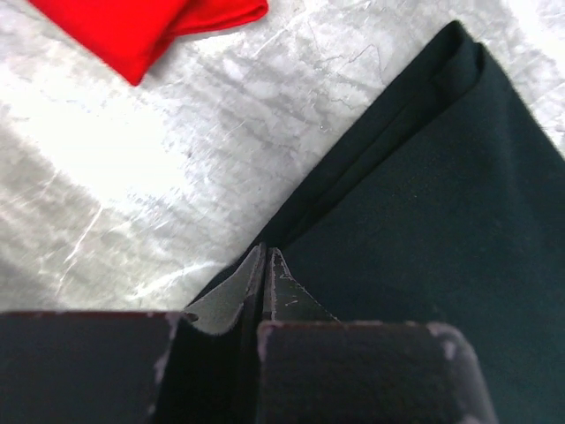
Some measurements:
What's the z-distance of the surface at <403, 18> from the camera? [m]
0.140 m
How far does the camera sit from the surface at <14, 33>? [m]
0.123 m
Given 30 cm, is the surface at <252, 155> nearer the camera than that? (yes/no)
yes
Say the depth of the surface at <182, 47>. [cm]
13.2 cm
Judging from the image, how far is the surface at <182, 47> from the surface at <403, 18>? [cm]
9.0 cm
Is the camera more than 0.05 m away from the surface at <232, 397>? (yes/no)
yes
